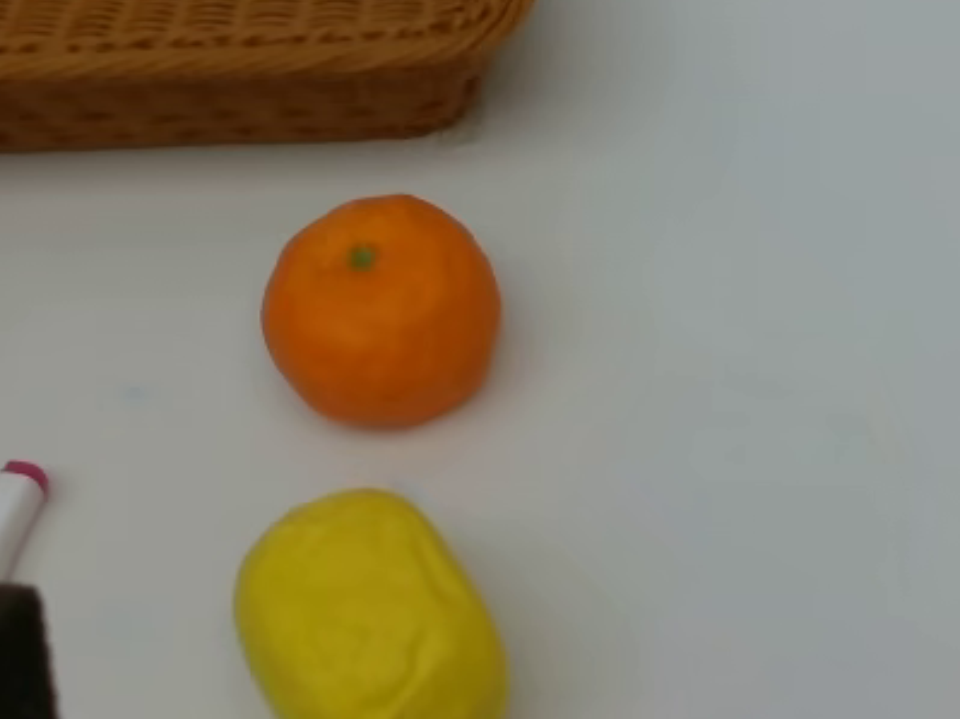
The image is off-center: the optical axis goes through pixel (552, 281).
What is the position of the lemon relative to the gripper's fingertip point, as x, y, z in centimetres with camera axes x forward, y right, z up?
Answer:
(22.5, -4.7, -5.7)
